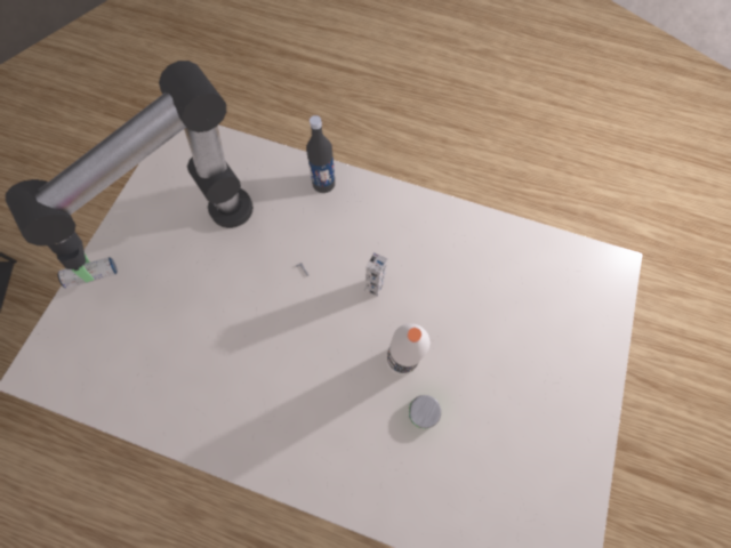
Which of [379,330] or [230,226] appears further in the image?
[230,226]

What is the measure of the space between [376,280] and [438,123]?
1.588 meters

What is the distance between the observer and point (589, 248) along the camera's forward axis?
136.7cm

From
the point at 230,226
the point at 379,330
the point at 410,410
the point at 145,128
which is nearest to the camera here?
the point at 145,128

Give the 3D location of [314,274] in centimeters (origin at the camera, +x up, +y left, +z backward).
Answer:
(-0.2, 15.3, -132.3)

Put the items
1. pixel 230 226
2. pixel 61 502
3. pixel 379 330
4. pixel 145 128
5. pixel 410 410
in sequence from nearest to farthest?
pixel 145 128 → pixel 410 410 → pixel 379 330 → pixel 230 226 → pixel 61 502

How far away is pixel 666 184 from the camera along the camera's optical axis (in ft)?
7.682

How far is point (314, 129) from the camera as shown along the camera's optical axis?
1170mm

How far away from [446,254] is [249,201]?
2.068 ft

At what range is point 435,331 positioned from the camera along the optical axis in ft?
4.153

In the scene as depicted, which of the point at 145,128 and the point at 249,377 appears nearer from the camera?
the point at 145,128

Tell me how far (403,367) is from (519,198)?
1535mm

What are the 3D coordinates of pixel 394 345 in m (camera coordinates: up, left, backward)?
(-0.163, -0.067, -1.008)

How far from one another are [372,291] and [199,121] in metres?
0.629

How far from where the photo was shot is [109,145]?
952mm

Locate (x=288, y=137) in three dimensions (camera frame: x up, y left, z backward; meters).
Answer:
(0.749, 0.423, -2.415)

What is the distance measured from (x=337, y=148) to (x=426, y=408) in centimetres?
164.1

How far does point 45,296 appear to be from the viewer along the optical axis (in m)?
2.072

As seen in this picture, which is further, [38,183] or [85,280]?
[85,280]

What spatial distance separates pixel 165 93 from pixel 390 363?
0.831 meters

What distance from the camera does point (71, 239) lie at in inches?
42.38

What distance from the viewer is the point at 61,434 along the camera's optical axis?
185.7 cm

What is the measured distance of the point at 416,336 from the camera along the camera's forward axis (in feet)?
3.096
